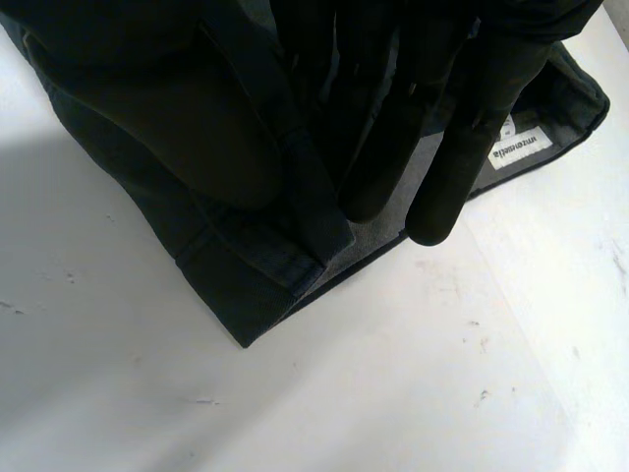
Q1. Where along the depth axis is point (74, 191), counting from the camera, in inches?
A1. The camera sees point (74, 191) at a depth of 5.0 inches.

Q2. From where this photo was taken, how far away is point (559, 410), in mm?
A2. The camera sees point (559, 410) at a depth of 217 millimeters.

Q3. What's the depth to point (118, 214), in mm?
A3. From where the picture was taken, point (118, 214) is about 131 millimeters away.

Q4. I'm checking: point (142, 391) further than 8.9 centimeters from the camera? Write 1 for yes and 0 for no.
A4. 1

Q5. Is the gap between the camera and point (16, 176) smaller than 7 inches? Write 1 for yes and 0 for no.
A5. 1

